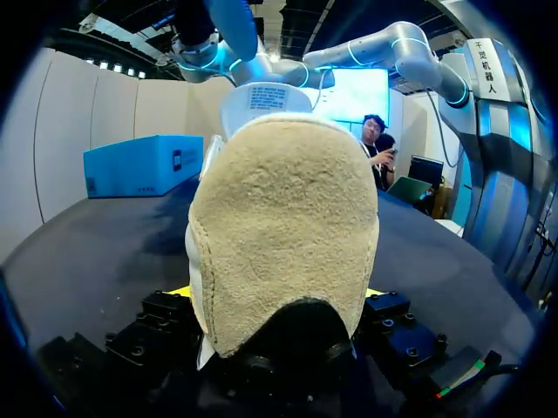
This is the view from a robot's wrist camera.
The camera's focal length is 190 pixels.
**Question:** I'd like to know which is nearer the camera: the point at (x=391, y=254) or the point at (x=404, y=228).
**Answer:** The point at (x=391, y=254)

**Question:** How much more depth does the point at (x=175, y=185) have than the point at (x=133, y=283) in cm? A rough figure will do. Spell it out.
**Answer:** Thirty-one centimetres

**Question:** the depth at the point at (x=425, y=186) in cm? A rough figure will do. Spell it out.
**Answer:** Ninety centimetres

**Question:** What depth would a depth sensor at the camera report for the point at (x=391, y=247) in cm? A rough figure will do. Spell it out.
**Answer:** Twenty-two centimetres

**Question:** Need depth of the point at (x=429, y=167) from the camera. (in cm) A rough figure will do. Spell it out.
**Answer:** One hundred seventy-three centimetres

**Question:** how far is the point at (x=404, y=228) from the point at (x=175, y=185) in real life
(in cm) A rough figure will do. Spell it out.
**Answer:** Fifty-four centimetres

